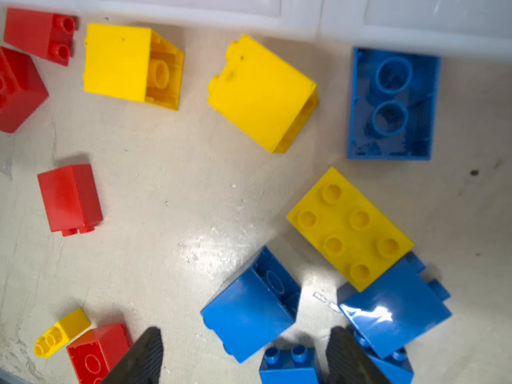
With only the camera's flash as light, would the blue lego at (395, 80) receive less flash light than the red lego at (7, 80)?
no

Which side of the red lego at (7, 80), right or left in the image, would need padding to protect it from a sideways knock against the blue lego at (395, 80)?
right

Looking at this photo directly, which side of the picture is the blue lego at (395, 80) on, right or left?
right

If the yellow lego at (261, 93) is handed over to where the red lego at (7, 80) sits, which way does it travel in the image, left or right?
left

